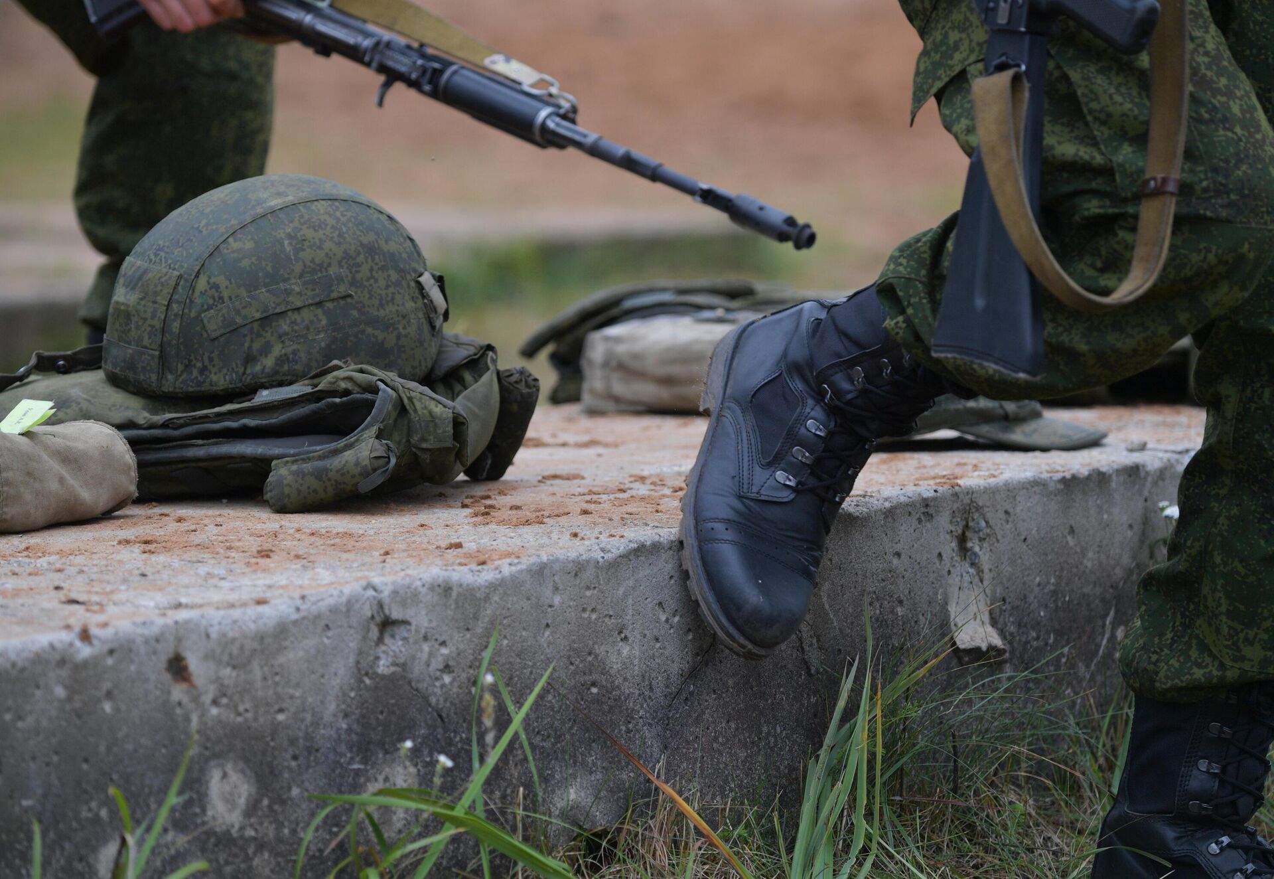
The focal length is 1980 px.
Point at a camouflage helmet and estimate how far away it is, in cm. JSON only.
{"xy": [271, 292], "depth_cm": 174.3}
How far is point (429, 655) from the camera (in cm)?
140.2
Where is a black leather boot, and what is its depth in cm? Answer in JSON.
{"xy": [789, 457], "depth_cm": 155.2}
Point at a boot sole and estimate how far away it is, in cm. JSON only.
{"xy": [687, 510], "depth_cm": 154.3}
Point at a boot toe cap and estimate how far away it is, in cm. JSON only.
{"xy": [756, 589], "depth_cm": 148.5}
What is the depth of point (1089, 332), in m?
1.355
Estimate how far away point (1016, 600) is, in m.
1.881
